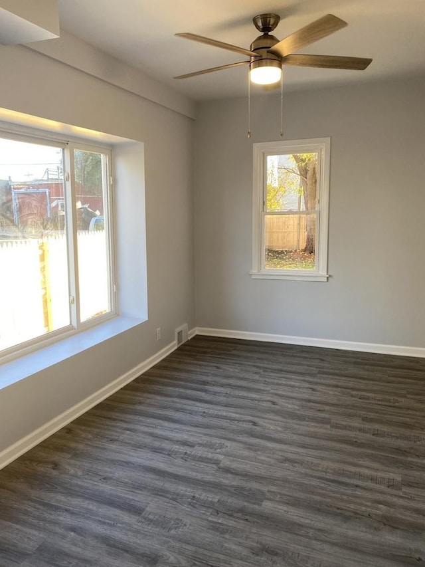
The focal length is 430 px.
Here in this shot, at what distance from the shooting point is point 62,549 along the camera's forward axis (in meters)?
1.98

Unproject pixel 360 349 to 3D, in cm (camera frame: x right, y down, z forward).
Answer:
(160, 71, 463)

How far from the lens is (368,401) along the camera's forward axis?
3.46 m

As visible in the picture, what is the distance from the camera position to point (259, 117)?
15.4 ft

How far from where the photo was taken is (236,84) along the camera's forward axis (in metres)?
4.21

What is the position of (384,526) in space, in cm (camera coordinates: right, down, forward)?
(84, 119, 211)

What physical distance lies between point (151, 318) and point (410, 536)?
9.27ft

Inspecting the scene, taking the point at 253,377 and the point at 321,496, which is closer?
the point at 321,496

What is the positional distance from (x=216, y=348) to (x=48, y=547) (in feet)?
9.62

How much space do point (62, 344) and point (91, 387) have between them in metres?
0.41

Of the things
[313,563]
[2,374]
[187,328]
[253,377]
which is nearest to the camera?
[313,563]

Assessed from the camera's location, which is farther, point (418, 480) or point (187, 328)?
point (187, 328)

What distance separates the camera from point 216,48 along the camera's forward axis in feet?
10.6

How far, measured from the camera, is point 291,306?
487 centimetres

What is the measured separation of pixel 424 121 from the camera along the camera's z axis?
13.6 feet

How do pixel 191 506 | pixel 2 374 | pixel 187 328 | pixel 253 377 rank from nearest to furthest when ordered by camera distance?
pixel 191 506 → pixel 2 374 → pixel 253 377 → pixel 187 328

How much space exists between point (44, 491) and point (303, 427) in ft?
5.66

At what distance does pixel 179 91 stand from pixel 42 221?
2106 millimetres

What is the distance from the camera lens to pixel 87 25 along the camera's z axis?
110 inches

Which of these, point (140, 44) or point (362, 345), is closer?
point (140, 44)

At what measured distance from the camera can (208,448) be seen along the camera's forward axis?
9.23 feet

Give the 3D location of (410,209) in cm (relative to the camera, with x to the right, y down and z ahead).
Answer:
(197, -73, 429)

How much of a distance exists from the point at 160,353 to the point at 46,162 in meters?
2.15
